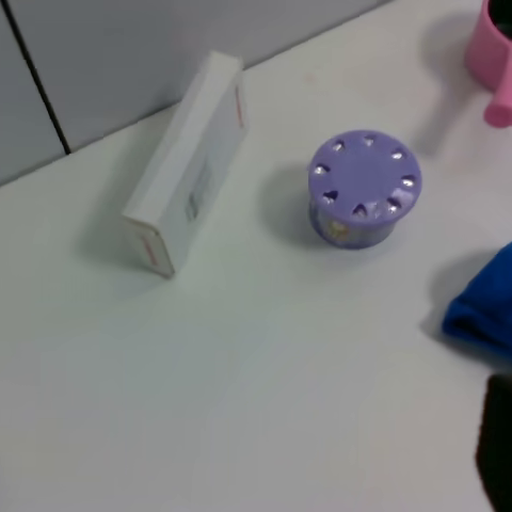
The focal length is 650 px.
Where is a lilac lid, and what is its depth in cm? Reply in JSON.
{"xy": [365, 175], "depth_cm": 44.0}
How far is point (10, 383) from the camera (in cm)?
45.7
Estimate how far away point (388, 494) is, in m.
0.398
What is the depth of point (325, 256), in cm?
47.6
